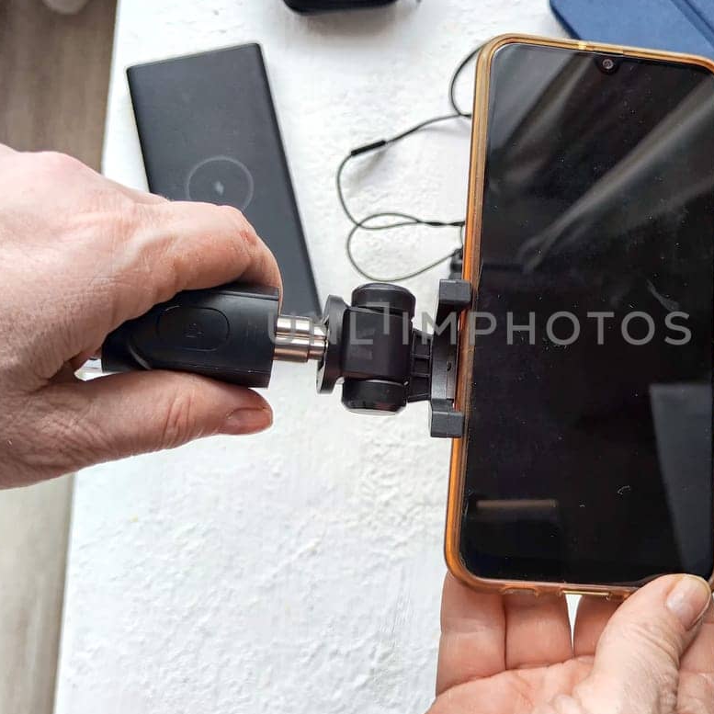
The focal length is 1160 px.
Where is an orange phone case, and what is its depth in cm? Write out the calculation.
Pixel: (476, 266)
Edge pixels: (547, 588), (591, 46)
Size in pixels = √((591 − 547)² + (588 − 46)²) = 544 px
True size ≈ 17.3 cm
Depth = focal length × true size ÷ size in pixels = 1160 × 17.3 ÷ 544 = 36.9 cm
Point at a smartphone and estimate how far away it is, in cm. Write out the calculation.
Pixel: (591, 318)
Edge pixels: (583, 592), (600, 44)
Size in pixels = √((600 − 583)² + (592 − 44)²) = 548 px
True size ≈ 17.6 cm
Depth = focal length × true size ÷ size in pixels = 1160 × 17.6 ÷ 548 = 37.3 cm
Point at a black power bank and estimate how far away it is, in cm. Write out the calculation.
Pixel: (223, 151)
Edge pixels: (167, 59), (321, 306)
Size in pixels = √((321 − 167)² + (306 − 59)²) = 291 px
True size ≈ 11.3 cm
Depth = focal length × true size ÷ size in pixels = 1160 × 11.3 ÷ 291 = 45.0 cm
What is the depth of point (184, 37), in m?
0.47
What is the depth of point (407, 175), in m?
0.46
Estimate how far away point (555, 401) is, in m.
0.37
